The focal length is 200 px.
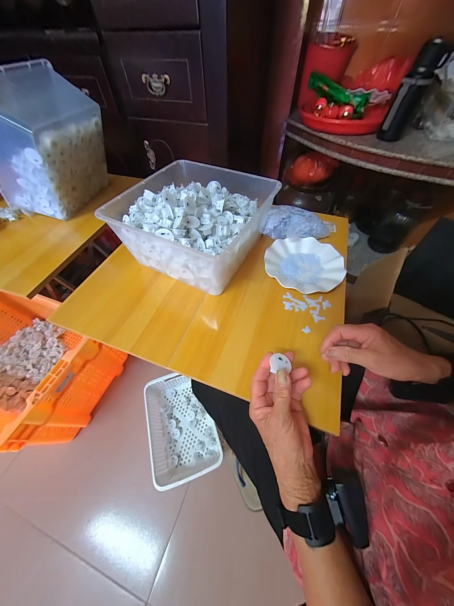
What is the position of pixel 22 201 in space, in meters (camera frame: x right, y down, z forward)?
(-0.593, -0.294, 0.581)

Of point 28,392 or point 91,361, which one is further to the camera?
point 28,392

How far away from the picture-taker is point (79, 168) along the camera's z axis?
1.967ft

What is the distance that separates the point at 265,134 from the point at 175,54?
1.910 feet

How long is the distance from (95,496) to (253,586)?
2.056ft

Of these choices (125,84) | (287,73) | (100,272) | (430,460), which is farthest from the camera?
(287,73)

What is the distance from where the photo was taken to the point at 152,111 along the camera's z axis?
651 mm

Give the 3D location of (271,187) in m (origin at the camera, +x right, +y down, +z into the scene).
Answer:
(0.107, -0.278, 0.482)

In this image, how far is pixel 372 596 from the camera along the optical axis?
0.708 feet

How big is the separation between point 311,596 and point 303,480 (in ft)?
0.338

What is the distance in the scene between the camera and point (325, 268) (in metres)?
0.489

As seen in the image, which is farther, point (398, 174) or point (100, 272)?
point (398, 174)

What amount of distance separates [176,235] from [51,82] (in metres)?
0.602

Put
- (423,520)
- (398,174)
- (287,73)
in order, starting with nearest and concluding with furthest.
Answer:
1. (423,520)
2. (398,174)
3. (287,73)

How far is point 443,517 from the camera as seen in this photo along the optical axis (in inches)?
7.80

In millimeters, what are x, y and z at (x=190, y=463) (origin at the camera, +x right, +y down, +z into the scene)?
(-123, 534, 666)

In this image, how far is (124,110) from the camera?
2.216 ft

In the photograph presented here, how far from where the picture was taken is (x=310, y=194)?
1062 millimetres

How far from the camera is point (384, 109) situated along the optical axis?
31.65 inches

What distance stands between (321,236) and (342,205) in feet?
3.072

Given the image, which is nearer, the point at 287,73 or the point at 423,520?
the point at 423,520

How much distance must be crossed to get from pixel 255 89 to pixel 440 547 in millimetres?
1256

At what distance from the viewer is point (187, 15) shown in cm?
47.4
